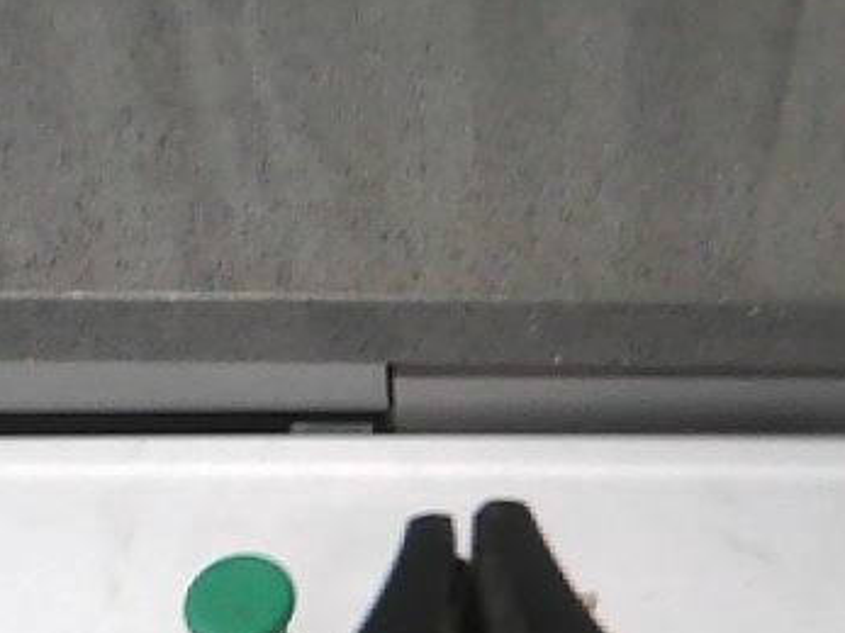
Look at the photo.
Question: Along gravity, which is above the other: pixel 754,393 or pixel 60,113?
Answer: pixel 60,113

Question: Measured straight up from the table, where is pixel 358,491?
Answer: roughly 0 centimetres

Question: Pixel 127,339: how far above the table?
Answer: roughly 7 centimetres

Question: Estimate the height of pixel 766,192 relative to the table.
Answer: roughly 9 centimetres

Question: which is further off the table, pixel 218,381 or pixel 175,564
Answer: pixel 218,381

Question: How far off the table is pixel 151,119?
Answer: roughly 9 centimetres

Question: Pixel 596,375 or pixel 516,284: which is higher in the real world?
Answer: pixel 516,284

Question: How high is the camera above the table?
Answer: roughly 44 centimetres

